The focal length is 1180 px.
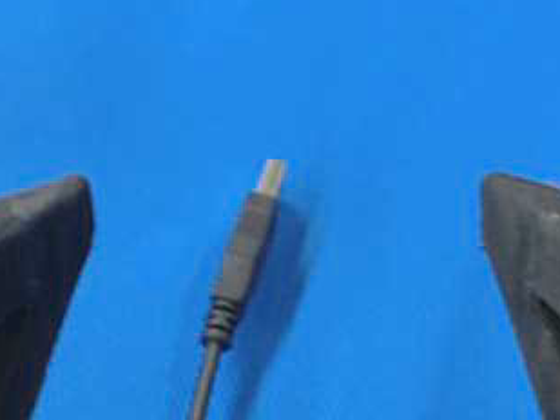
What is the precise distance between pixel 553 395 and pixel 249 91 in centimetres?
17.3

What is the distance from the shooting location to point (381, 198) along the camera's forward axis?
0.28 meters

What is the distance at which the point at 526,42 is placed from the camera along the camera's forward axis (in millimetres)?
316

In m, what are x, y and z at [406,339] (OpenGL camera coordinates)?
(0.028, -0.028, -0.259)

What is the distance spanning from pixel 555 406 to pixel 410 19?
198mm

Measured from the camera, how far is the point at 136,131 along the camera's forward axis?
0.933 ft

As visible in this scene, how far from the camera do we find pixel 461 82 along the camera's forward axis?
30.5 cm

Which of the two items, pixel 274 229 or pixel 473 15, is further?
pixel 473 15

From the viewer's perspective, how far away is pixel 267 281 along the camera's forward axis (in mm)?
264

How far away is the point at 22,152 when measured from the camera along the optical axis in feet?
0.91

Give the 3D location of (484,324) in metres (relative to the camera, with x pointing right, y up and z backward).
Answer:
(0.046, -0.026, -0.263)

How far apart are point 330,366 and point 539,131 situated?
0.290 ft

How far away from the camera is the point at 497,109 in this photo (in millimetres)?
301

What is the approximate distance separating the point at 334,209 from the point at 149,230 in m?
0.04

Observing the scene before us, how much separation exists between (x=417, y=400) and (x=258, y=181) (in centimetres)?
6.4

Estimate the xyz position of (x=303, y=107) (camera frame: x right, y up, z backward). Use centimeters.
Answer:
(0.6, 2.6, -29.4)

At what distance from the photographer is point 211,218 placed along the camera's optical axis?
0.27m

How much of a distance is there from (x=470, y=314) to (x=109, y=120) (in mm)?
97

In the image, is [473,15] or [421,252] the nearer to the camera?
[421,252]

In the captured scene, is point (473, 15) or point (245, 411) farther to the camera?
point (473, 15)

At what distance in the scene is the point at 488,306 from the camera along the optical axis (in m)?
0.27
